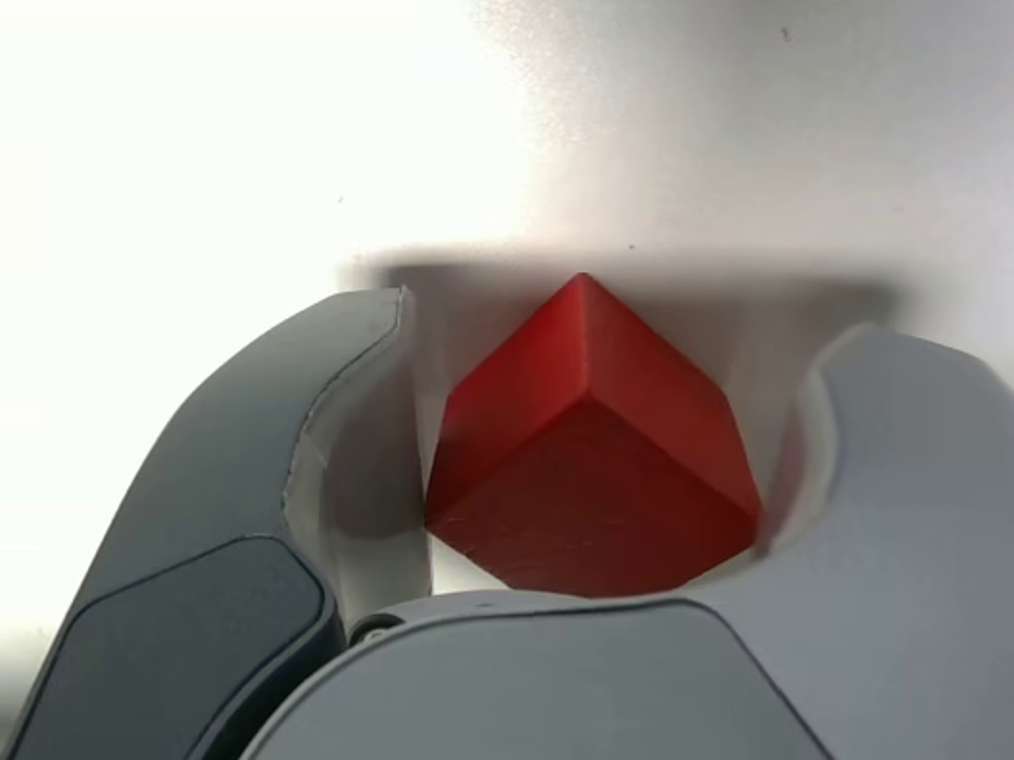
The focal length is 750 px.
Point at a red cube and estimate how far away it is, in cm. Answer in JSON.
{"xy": [594, 451], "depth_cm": 11.2}
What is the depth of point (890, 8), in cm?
11.0
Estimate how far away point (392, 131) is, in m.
0.13
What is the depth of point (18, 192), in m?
0.15
